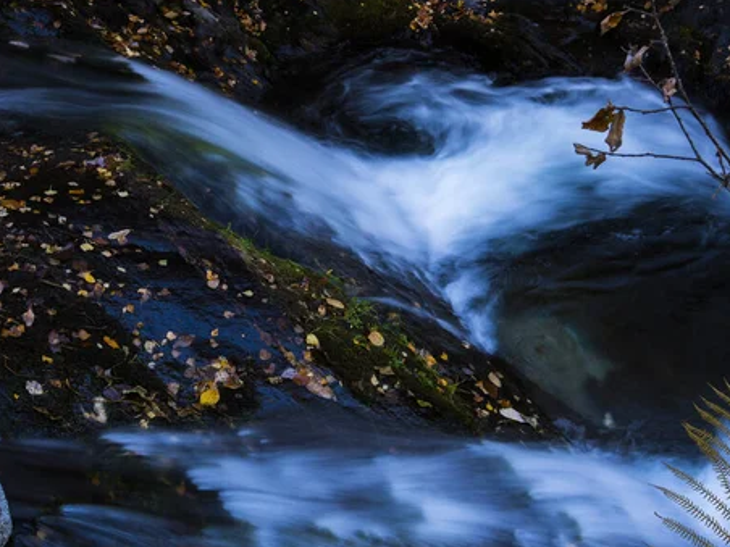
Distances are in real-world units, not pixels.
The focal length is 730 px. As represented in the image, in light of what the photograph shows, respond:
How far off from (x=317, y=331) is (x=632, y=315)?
3.04 metres

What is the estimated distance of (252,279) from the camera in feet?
15.1

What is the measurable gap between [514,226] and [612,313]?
1381 millimetres

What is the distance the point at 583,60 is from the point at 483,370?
646cm

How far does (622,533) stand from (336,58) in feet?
22.1

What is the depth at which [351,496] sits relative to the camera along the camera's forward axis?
3781 mm

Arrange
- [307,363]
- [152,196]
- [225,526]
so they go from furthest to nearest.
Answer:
[152,196] → [307,363] → [225,526]

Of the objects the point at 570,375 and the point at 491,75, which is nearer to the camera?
the point at 570,375

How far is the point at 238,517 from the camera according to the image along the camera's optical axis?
3487mm

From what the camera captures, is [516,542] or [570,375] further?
[570,375]

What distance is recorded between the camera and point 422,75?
9.28 meters

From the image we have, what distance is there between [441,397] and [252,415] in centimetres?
121

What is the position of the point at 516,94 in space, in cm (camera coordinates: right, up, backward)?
(190, 226, -926)

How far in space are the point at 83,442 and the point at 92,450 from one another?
6cm

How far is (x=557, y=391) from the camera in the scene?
534cm

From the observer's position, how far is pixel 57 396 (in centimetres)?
361

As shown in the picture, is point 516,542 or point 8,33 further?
point 8,33

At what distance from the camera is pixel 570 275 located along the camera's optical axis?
644cm

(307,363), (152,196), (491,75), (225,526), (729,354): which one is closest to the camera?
(225,526)

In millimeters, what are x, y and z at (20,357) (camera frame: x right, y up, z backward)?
(-1742, -424, -3680)

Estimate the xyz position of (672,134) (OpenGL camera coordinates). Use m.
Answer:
(3.71, 1.67, -8.91)

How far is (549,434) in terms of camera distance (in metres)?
4.84

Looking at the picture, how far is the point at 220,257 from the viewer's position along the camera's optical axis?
4634mm
